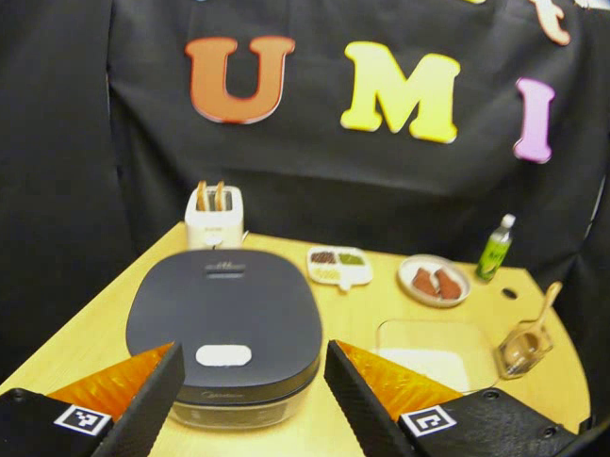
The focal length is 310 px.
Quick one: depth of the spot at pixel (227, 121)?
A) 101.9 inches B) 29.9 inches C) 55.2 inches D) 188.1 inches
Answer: B) 29.9 inches
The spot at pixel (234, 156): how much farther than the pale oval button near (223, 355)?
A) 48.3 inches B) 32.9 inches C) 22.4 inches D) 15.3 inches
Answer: C) 22.4 inches
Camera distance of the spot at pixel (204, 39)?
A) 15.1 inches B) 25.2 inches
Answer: B) 25.2 inches
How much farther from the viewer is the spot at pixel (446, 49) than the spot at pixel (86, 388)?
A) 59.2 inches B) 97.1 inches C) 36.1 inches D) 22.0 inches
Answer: D) 22.0 inches
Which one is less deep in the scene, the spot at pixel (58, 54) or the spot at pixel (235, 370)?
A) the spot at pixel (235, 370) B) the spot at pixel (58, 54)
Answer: A) the spot at pixel (235, 370)
